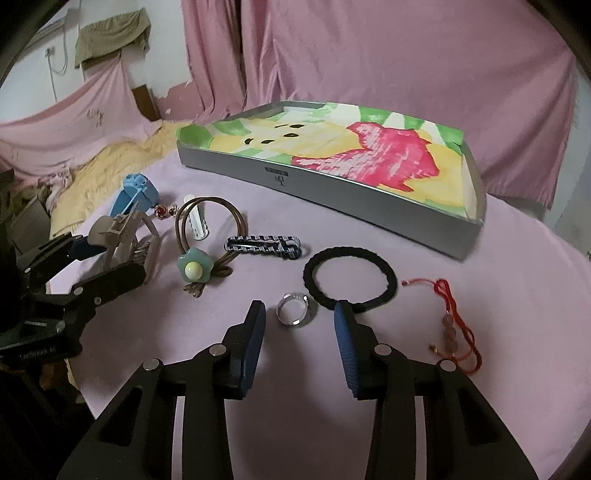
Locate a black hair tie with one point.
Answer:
(351, 277)

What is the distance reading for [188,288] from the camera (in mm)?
141

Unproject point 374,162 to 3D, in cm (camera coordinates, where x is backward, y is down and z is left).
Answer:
(-24.2, -10.1, -9.0)

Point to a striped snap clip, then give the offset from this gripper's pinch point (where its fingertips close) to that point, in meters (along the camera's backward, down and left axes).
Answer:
(264, 246), offset (-0.029, -0.039, 0.024)

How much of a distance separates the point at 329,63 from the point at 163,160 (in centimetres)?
82.4

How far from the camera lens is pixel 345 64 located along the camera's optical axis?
26.92 inches

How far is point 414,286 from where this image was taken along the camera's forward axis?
0.444 ft

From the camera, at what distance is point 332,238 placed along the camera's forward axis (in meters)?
0.17

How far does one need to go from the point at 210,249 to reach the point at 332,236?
3.69 inches

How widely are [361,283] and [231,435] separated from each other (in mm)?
119

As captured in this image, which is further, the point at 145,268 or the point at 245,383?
the point at 145,268

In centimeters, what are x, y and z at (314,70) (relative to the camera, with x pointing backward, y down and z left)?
(-73.9, -75.5, -7.4)

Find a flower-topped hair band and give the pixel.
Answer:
(194, 270)

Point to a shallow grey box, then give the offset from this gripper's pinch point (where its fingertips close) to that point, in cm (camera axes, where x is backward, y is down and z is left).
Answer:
(332, 196), offset (-4.0, -7.7, -2.6)

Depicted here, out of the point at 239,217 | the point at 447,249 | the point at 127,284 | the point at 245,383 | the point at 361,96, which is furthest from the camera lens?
the point at 361,96

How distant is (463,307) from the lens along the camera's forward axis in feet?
0.39

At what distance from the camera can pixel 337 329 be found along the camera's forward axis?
0.11 metres

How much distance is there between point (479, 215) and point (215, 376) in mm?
192

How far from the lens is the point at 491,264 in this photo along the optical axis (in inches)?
5.46

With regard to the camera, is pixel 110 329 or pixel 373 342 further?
pixel 110 329

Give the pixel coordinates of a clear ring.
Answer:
(294,308)

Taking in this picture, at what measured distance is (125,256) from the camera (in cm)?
12.9

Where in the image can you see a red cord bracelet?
[456, 318]
